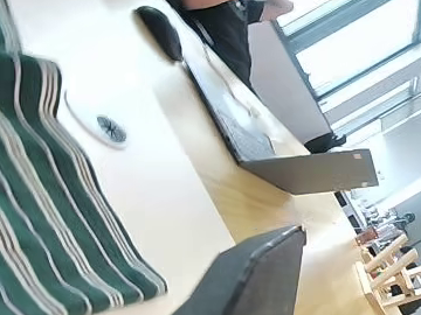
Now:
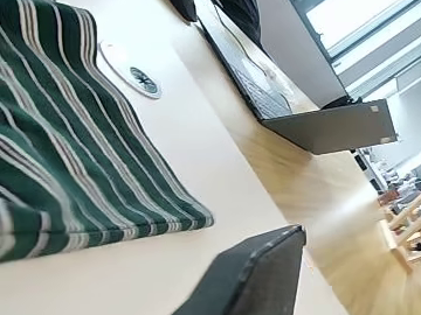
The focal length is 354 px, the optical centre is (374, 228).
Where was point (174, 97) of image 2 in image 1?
[144, 144]
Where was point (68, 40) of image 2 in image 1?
[26, 92]
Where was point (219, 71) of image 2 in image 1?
[199, 113]
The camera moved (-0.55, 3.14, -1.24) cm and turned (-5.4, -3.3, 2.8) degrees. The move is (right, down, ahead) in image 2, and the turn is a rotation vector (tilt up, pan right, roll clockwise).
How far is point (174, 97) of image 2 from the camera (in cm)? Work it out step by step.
Match in image 1: (144, 144)
Lens distortion: small
With the camera's turn undone = (144, 144) rotated by (5.4, 3.3, -2.8) degrees = (162, 122)
Shift in y = 122 - 97 = 25 px
Pixels from centre = 122 - 228 = -106 px
Depth = (focal length × move down - pixels from centre × move ahead) / shift = (354 × 3.14 - (-106) × (-1.24)) / 25 = (1111.56 - 131.44) / 25 = 980.12 / 25 = 39.2 cm
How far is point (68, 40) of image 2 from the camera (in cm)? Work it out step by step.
Match in image 1: (26, 92)
Lens distortion: too large to triangulate
Depth ≈ 23.8 cm
